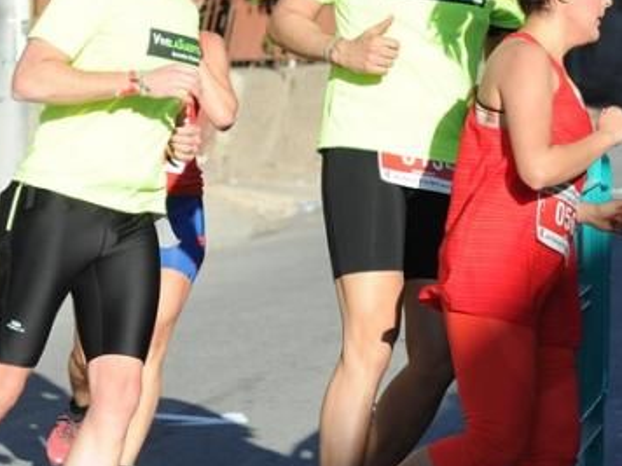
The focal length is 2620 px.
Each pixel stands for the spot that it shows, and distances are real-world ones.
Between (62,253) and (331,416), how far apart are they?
2.86 feet

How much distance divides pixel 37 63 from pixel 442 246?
1129 millimetres

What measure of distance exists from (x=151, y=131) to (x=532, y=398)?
127 cm

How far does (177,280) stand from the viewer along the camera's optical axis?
8.44 metres

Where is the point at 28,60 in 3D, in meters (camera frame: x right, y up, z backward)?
(-0.72, 0.44, -6.65)

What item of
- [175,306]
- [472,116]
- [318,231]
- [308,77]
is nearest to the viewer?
[472,116]

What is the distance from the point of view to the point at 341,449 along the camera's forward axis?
276 inches

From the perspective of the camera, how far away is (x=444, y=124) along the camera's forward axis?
277 inches

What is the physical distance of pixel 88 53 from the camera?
6798 millimetres

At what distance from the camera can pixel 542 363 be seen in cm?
644

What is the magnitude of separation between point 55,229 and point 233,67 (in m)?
16.1

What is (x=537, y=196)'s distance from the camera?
20.9 feet

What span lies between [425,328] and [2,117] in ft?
31.1

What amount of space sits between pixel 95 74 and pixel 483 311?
3.81 ft

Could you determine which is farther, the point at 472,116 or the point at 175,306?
the point at 175,306

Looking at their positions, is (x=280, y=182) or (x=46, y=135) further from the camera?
(x=280, y=182)

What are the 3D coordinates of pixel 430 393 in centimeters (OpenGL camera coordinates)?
(32, -43, -700)

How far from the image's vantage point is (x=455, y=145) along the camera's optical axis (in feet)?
23.1

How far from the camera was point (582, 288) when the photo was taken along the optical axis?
25.4 ft

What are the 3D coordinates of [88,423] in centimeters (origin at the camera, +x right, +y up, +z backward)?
(-56, -48, -667)

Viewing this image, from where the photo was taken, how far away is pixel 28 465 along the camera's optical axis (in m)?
9.50

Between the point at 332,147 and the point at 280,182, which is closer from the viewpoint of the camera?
the point at 332,147

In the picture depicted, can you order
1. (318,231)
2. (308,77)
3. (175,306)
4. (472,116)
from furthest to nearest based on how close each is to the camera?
(308,77), (318,231), (175,306), (472,116)
